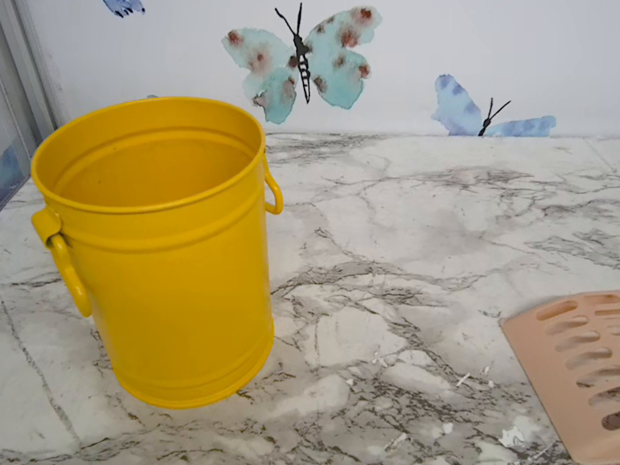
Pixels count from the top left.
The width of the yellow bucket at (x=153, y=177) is 8.5 cm.
